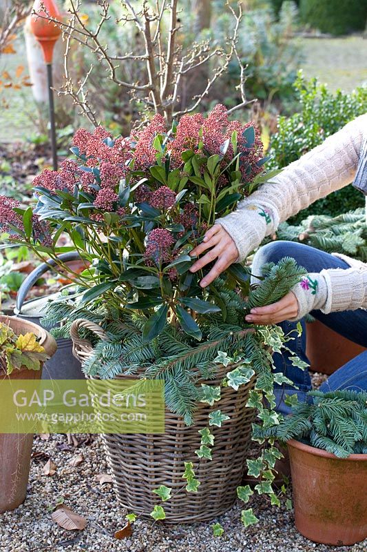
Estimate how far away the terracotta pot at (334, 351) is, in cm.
281.2
